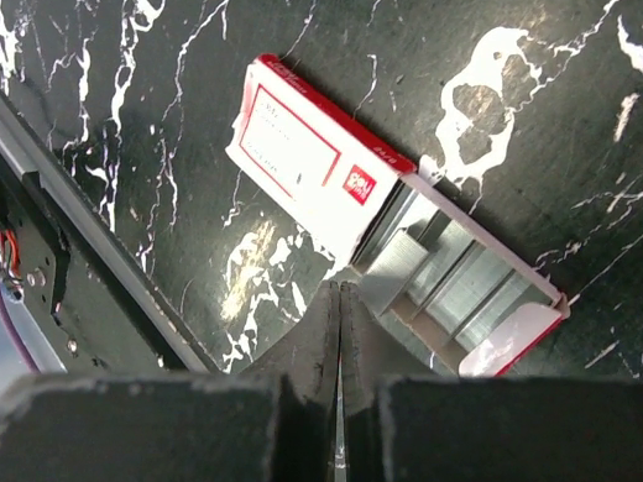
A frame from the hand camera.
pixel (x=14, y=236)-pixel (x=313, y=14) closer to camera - Pixel (x=313, y=14)
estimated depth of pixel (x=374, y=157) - 14.4 cm
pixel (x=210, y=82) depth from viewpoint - 19.8 cm
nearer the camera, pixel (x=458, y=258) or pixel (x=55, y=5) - Pixel (x=458, y=258)
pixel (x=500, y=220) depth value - 13.4 cm
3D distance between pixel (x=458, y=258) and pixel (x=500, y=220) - 1.6 cm
